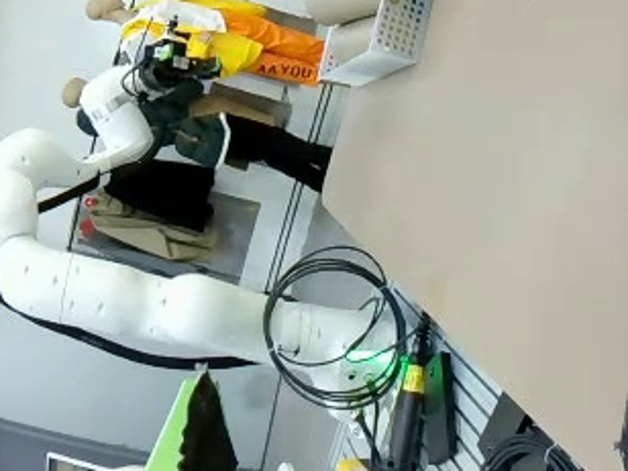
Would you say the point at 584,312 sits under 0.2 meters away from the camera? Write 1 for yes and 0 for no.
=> 0
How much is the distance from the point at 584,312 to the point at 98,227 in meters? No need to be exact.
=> ~3.8 meters
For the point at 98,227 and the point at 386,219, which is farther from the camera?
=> the point at 98,227
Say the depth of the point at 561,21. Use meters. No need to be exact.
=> The point at 561,21 sits about 0.6 meters away.
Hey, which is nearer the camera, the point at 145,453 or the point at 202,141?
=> The nearer one is the point at 202,141.
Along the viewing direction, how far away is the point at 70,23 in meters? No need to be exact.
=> Roughly 4.2 meters from the viewpoint.
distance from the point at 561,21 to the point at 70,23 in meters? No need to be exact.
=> About 4.1 meters apart.
